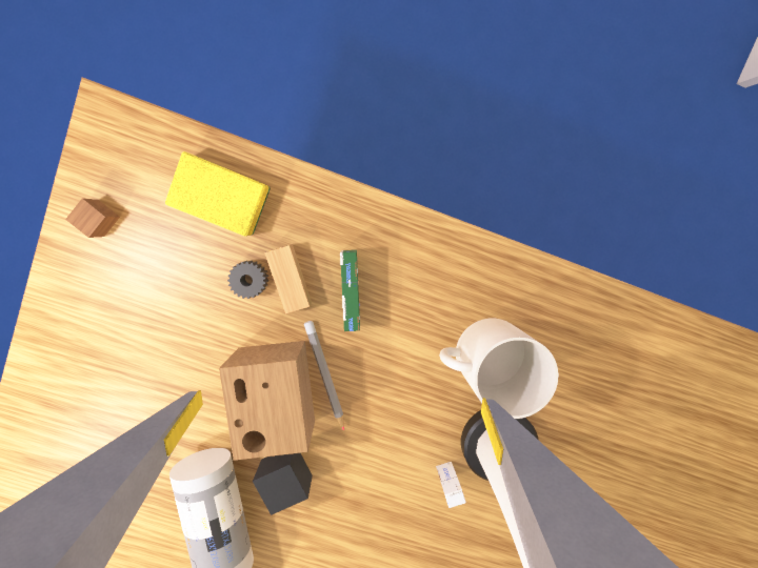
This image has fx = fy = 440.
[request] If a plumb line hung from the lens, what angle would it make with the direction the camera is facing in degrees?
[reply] approx. 9 degrees
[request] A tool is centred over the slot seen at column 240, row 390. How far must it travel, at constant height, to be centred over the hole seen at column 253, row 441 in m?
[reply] approx. 0.056 metres
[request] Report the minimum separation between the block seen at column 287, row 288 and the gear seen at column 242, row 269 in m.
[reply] approx. 0.009 metres
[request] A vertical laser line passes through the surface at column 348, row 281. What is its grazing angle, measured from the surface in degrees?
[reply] approx. 90 degrees
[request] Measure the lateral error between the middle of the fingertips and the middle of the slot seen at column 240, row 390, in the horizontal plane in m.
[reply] approx. 0.166 metres
